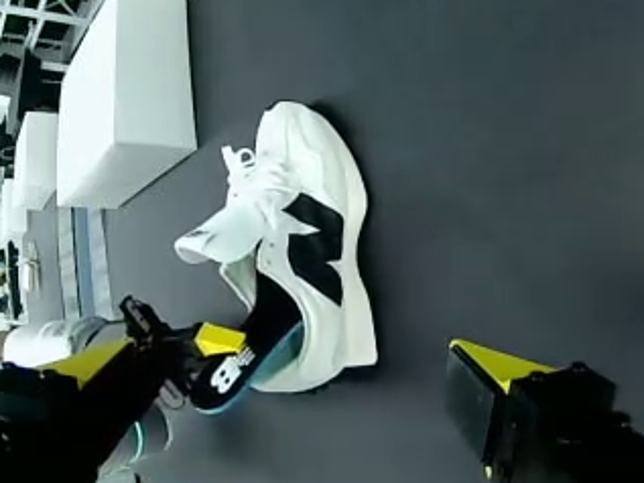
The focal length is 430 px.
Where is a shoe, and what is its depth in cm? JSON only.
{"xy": [285, 236], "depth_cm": 37.2}
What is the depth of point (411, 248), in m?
0.373
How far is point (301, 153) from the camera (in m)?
0.410
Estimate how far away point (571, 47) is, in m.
0.267
